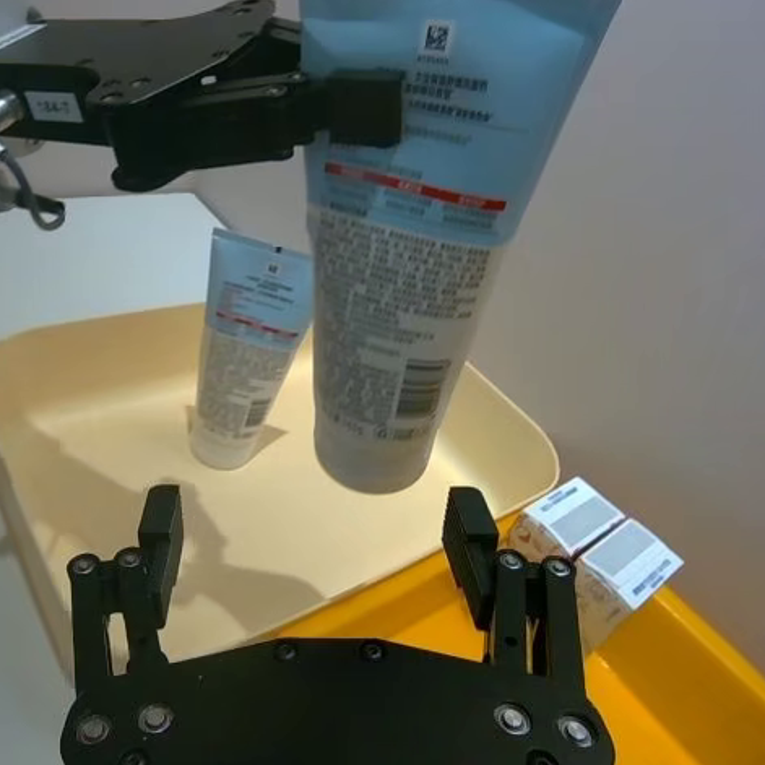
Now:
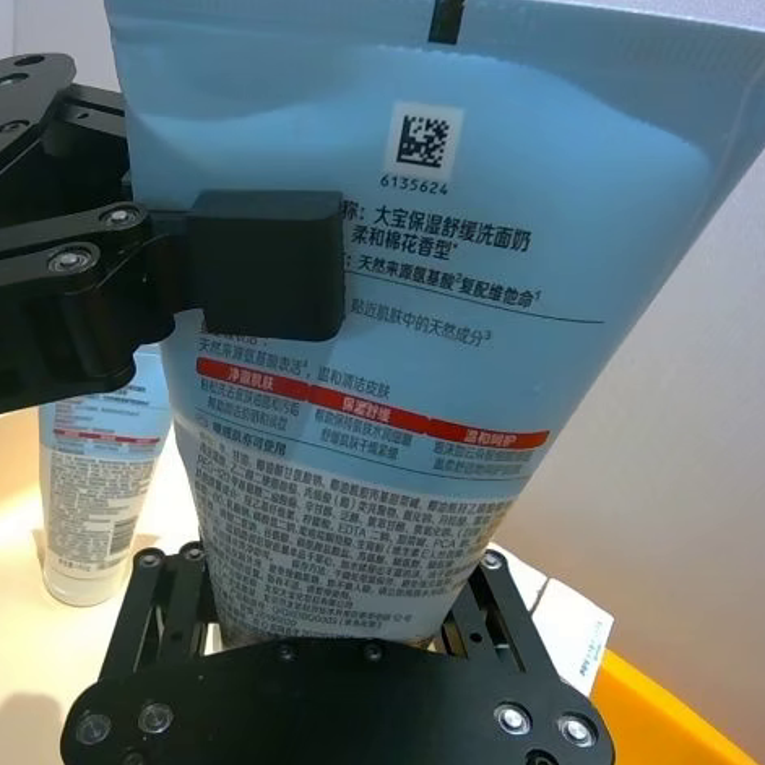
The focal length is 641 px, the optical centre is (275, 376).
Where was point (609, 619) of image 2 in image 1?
[678, 561]
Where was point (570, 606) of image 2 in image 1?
[641, 543]
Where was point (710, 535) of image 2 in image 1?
out of view
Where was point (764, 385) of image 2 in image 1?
out of view
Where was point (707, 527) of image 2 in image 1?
out of view
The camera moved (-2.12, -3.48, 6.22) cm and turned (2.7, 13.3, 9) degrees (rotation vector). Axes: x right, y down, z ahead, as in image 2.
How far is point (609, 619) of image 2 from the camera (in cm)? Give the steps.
Match in image 1: (678, 561)
Lens distortion: small
With the camera's turn undone = (678, 561) rotated by (-2.7, -13.3, -9) degrees = (520, 523)
Shift in y = 523 - 619 = -96 px
Pixels from centre = 523 - 376 = 147 px
Depth = (focal length · move down - pixels from centre · move ahead) / shift = (641 · (-3.48) - 147 · 6.22) / (-96) = (-2230.68 - 914.34) / (-96) = -3145.02 / (-96) = 32.8 cm
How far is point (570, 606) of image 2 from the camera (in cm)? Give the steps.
Match in image 1: (641, 543)
Lens distortion: small
With the camera's turn undone = (641, 543) rotated by (-2.7, -13.3, -9) degrees = (488, 514)
Shift in y = 514 - 606 = -92 px
Pixels from centre = 514 - 376 = 138 px
Depth = (focal length · move down - pixels from centre · move ahead) / shift = (641 · (-3.48) - 138 · 6.22) / (-92) = (-2230.68 - 858.36) / (-92) = -3089.04 / (-92) = 33.6 cm
